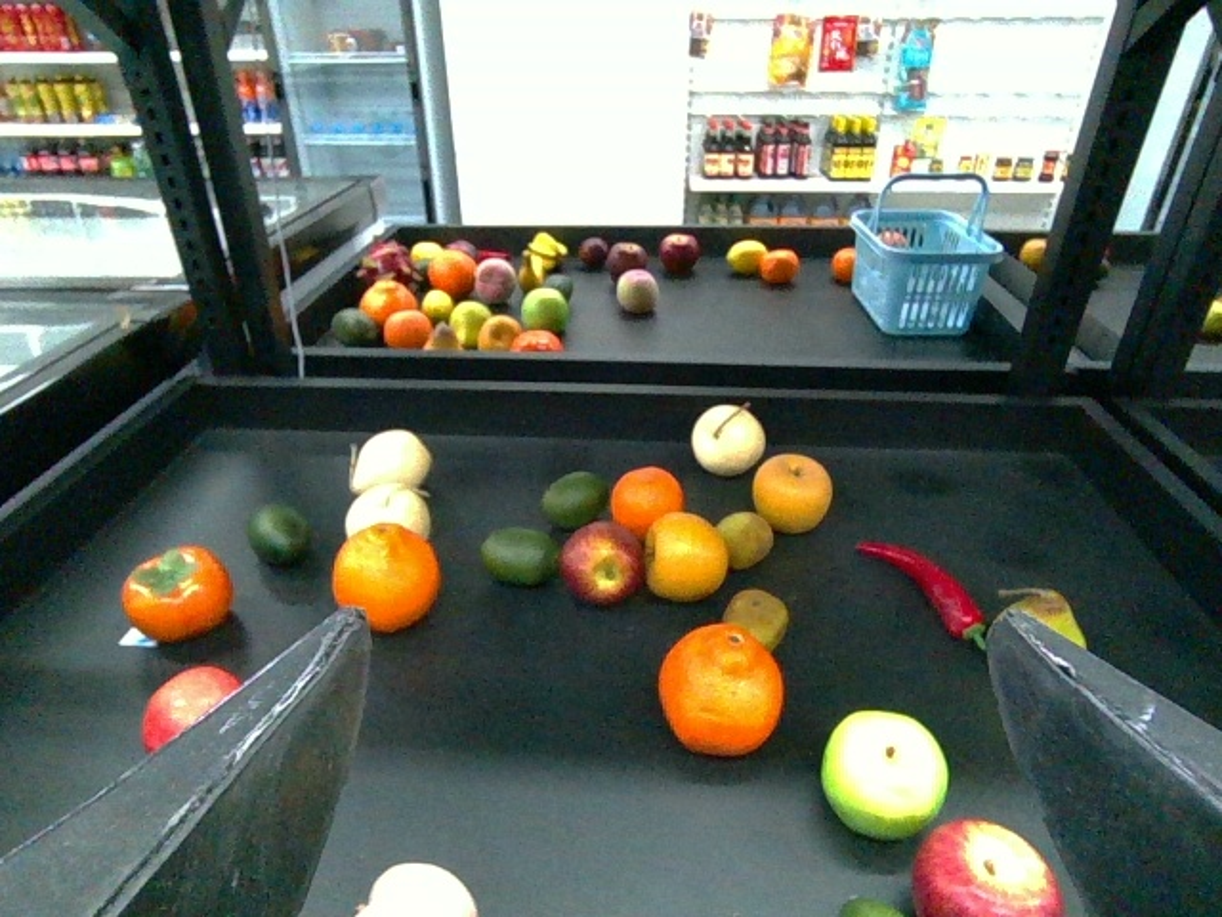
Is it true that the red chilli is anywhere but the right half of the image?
no
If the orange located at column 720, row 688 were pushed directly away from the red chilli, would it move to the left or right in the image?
left
